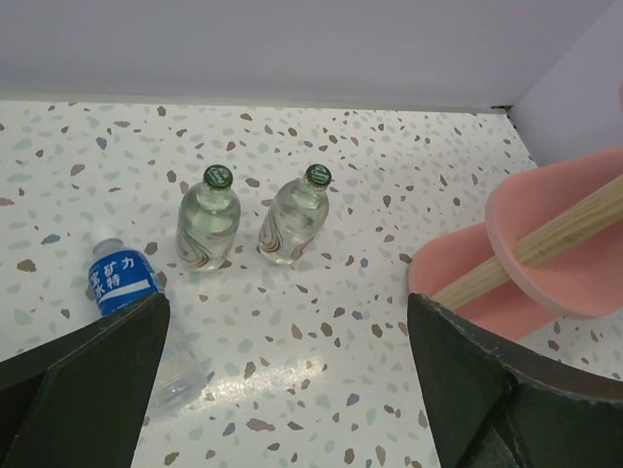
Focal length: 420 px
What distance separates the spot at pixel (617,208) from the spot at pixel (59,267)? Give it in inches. 21.6
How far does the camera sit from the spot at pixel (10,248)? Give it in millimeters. 455
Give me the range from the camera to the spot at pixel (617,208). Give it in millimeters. 332
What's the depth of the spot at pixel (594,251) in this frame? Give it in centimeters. 46.9
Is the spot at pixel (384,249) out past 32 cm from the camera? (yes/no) Yes.
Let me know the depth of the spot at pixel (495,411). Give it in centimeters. 8.1
